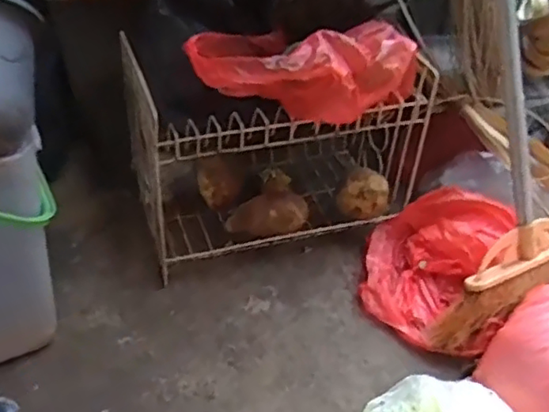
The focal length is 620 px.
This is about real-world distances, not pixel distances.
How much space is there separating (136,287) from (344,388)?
1.144 ft

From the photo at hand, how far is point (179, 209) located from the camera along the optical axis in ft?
3.384

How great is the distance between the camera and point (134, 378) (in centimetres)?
84.5

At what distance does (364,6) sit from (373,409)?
55.8cm

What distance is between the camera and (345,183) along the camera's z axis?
1.002 m

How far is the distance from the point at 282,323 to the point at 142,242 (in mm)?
268

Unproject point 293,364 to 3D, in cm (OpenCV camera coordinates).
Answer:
(2.7, 22.4, 87.9)

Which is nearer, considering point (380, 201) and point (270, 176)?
point (380, 201)

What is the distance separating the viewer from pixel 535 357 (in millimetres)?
753

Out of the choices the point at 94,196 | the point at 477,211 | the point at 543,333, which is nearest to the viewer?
the point at 543,333

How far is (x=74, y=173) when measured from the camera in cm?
114.6

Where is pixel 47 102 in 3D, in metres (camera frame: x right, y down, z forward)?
(-0.423, -0.193, 1.161)

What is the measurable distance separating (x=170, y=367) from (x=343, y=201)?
371 mm

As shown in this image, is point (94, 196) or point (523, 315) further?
point (94, 196)

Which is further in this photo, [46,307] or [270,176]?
[270,176]

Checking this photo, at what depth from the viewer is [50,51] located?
112.2 cm

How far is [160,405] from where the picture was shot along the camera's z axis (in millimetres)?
821

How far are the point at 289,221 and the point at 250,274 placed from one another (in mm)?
111

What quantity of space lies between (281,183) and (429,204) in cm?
27.7

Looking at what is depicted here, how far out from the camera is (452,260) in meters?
0.964

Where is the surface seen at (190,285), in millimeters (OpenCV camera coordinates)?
(-131, 124, 964)

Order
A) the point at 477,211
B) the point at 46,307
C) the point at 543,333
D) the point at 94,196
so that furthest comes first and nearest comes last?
1. the point at 94,196
2. the point at 477,211
3. the point at 46,307
4. the point at 543,333

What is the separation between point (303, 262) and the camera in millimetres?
1021
